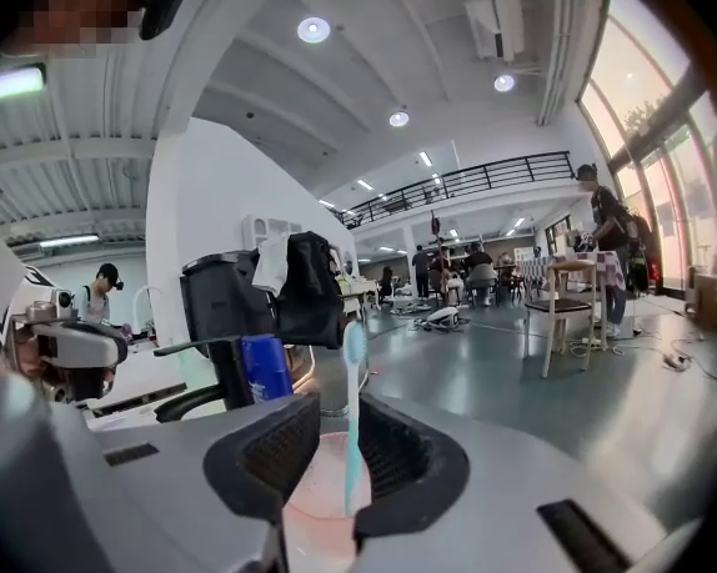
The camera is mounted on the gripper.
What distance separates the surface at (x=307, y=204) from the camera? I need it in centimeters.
about 359.0 cm
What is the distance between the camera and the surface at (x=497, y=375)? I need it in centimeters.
about 107.0 cm
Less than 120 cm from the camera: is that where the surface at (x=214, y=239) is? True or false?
false
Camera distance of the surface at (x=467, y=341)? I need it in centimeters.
about 178.8 cm
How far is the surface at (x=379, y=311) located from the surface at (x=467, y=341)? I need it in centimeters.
about 275.5 cm
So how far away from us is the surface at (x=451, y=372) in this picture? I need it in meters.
about 1.241 m
